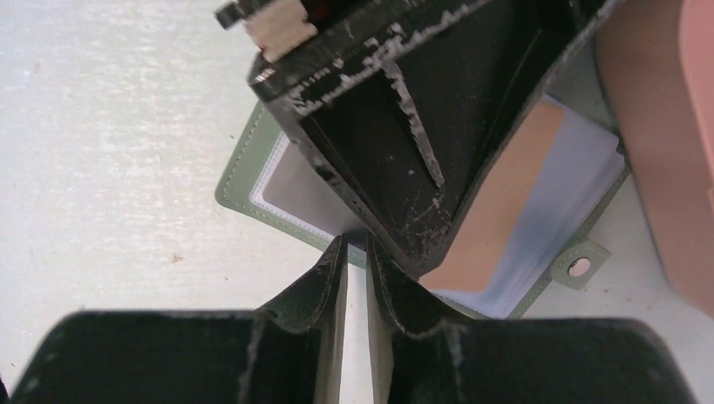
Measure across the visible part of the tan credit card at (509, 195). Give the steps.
Physical size ≈ 8.7 cm
Endpoints: (449, 289), (563, 112)
Size in the image = √((563 - 449)² + (289 - 112)²) = 211 px
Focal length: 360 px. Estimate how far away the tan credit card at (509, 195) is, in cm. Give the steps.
Depth = focal length · physical size / size in the image = 360 · 8.7 / 211 = 14.8 cm
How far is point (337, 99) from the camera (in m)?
0.079
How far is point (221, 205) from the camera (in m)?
0.154
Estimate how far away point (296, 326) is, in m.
0.066
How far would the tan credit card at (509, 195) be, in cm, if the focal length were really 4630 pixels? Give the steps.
Depth = focal length · physical size / size in the image = 4630 · 8.7 / 211 = 190.9 cm
